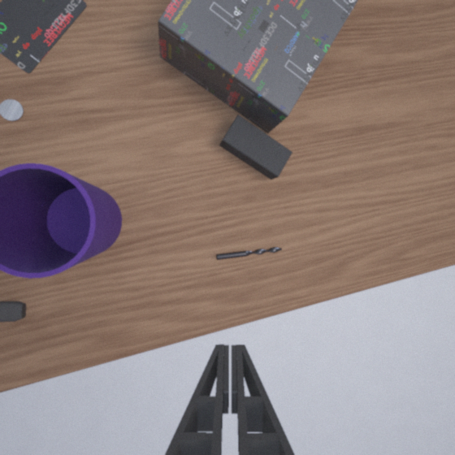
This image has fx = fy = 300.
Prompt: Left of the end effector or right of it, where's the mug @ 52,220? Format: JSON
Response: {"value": "left"}

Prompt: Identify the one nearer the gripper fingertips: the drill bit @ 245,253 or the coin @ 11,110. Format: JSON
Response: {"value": "drill bit"}

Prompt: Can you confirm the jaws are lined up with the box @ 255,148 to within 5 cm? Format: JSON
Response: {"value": false}

